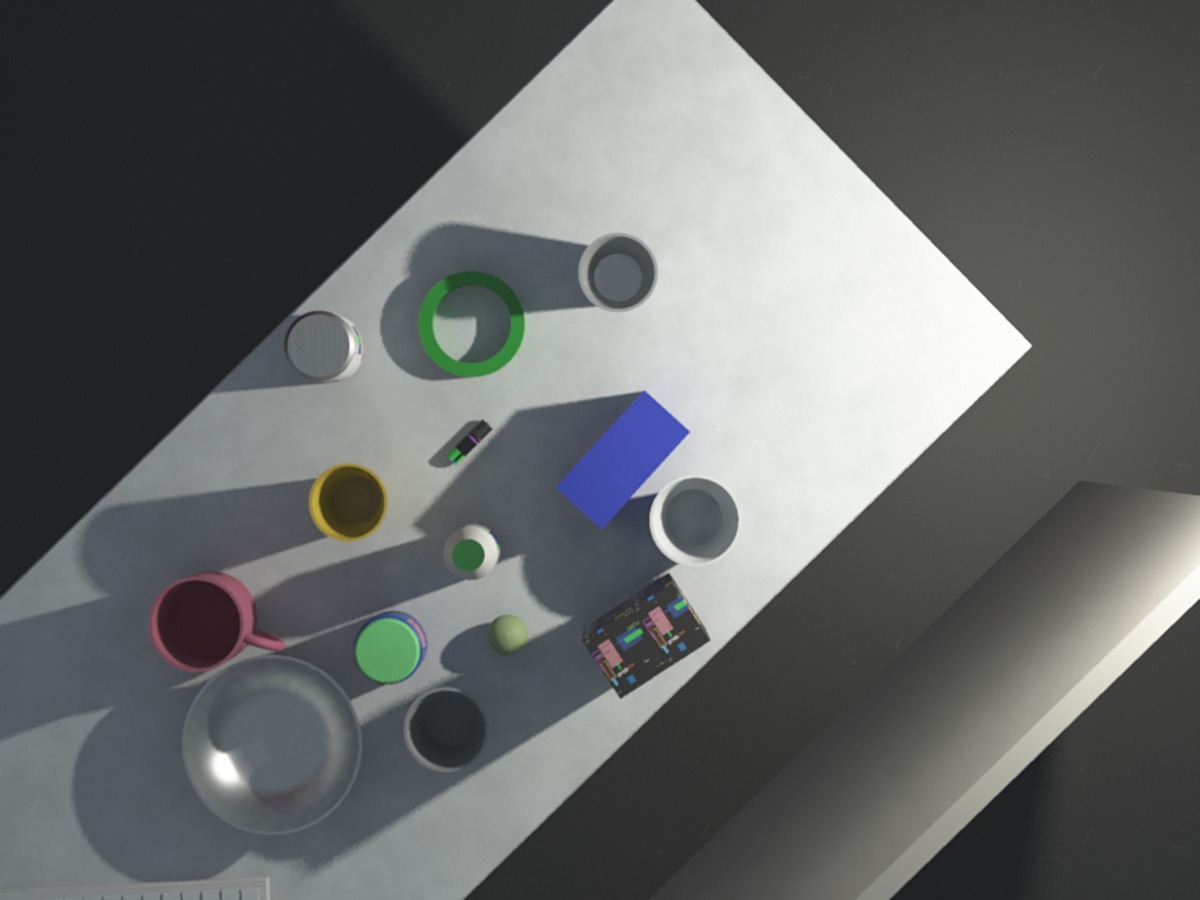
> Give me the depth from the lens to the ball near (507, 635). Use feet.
10 feet
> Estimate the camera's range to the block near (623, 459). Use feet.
10 feet
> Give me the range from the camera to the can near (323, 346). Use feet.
10 feet
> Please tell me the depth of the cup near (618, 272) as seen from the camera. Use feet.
10 feet
